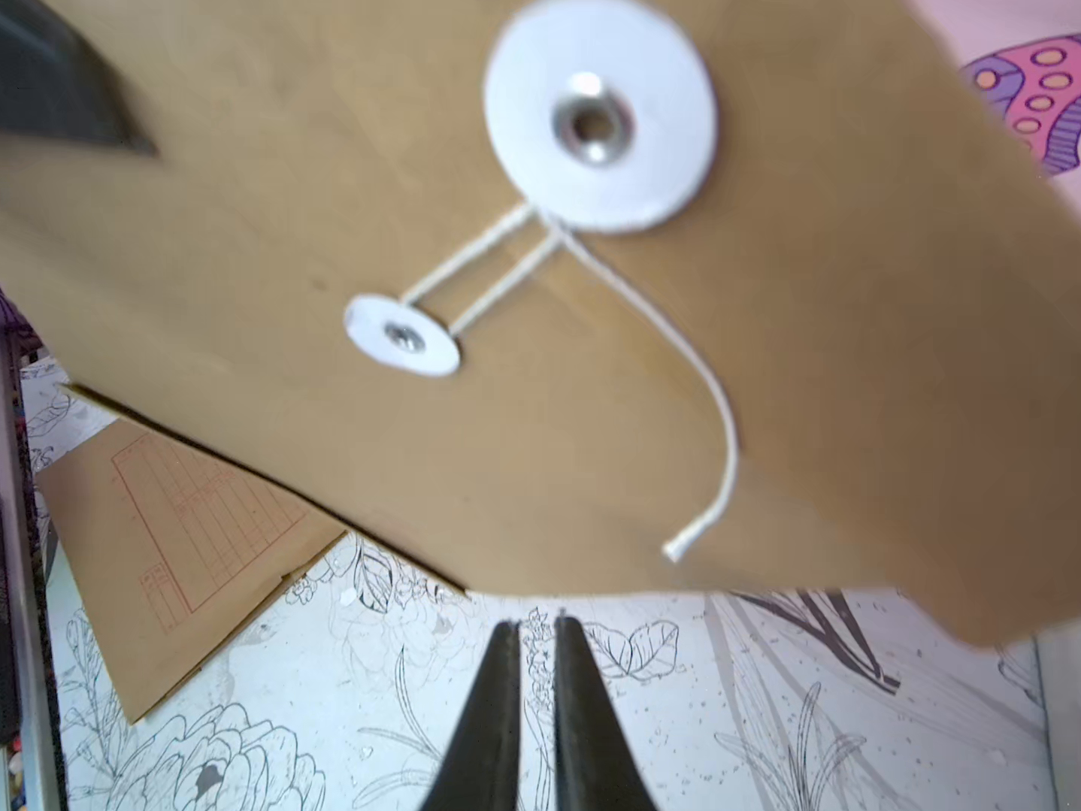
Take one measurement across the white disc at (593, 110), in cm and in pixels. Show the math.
True span ≈ 2.6 cm
Edge pixels: (485, 110), (716, 110)
Span in pixels = 716 - 485 = 231 px
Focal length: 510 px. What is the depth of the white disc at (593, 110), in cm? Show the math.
Depth = focal length · true span / span in pixels = 510 · 2.6 / 231 = 5.7 cm
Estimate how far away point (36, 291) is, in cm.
16.4
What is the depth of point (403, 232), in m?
0.08
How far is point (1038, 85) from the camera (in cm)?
35.4
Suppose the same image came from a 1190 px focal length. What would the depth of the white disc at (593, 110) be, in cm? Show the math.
Depth = focal length · true span / span in pixels = 1190 · 2.6 / 231 = 13.4 cm
